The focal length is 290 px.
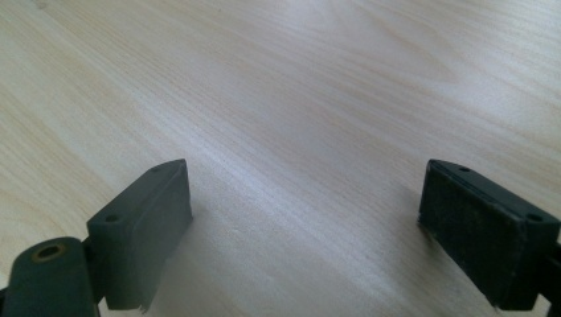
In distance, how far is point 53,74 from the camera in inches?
5.33

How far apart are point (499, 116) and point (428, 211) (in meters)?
0.069

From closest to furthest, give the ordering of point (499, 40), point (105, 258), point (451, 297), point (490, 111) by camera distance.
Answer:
point (105, 258) < point (451, 297) < point (490, 111) < point (499, 40)

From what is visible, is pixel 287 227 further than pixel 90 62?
No

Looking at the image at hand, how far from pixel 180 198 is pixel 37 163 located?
0.074 meters

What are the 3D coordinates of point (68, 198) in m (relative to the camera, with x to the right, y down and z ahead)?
(-0.079, 0.015, 0.106)

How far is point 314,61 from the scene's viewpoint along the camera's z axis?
0.139 metres

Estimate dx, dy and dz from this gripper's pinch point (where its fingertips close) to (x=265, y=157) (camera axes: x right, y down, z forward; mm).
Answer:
(-15, -9, 3)

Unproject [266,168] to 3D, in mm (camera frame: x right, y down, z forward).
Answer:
(-5, 4, 113)

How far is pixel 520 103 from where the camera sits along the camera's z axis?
0.127 meters

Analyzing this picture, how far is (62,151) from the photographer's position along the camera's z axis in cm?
11.6

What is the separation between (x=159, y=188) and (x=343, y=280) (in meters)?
0.064

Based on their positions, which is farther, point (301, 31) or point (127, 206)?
point (301, 31)

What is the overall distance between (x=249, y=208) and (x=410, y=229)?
58mm

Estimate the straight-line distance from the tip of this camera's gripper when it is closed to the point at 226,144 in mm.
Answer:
34

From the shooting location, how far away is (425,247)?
0.098 metres

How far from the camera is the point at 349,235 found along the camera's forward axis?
10.0 cm

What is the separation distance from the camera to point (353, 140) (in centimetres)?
11.8

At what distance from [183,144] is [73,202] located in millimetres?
45

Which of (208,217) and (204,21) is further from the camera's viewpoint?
(204,21)

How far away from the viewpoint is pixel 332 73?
136mm

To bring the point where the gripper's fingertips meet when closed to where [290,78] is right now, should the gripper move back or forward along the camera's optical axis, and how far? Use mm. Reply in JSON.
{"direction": "forward", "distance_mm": 22}

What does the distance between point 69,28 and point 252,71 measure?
0.339 feet

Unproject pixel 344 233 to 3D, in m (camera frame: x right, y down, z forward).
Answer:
(0.023, 0.026, 0.101)

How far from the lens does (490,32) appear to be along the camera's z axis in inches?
5.85

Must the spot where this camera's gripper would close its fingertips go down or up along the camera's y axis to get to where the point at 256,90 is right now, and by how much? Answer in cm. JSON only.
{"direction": "up", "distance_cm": 4.0}

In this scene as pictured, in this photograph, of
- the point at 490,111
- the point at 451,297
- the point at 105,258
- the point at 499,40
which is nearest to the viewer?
the point at 105,258
